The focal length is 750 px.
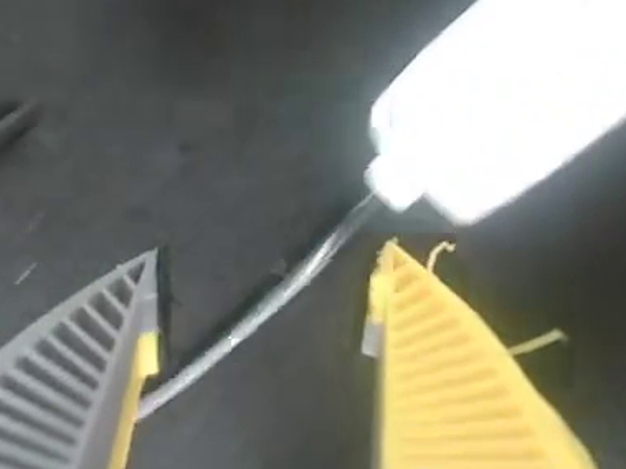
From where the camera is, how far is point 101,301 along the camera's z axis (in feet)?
0.36

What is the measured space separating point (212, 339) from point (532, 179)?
82 mm

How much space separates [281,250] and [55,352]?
0.08m

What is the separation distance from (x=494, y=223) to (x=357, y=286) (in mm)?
34

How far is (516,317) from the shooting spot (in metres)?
0.18

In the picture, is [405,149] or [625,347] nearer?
[405,149]

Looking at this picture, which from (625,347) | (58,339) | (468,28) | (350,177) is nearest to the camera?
(58,339)

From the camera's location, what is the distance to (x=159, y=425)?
19.1cm

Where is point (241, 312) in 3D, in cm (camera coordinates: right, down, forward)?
(-1.7, 1.9, 18.0)

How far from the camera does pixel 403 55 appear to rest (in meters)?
0.16

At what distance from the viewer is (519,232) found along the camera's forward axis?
17.6 centimetres

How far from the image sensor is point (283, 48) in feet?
0.51

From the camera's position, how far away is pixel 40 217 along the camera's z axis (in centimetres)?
16.7

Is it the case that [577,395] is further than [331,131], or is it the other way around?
[577,395]

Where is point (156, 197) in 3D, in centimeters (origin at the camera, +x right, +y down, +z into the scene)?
(-3.5, -0.8, 16.7)

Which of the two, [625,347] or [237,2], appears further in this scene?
[625,347]

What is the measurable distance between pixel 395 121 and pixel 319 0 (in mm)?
29

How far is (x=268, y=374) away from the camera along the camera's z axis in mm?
187

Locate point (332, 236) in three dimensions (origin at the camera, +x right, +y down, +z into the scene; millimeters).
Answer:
(4, 1, 174)

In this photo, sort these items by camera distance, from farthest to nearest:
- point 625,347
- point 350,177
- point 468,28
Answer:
point 625,347, point 350,177, point 468,28

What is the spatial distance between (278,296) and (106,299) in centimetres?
7.2

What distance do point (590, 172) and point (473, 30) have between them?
0.156 ft

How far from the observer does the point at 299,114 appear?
0.16 metres
